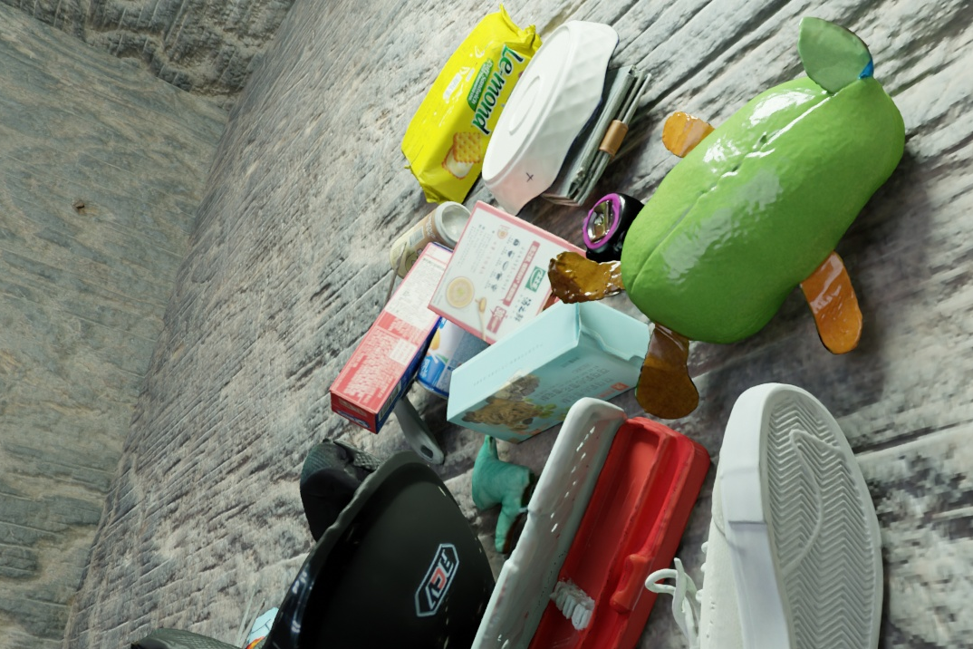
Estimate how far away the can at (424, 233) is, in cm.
98.0
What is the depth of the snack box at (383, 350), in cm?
85.8
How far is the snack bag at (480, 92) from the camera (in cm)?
103.1
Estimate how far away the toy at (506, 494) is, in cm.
70.5
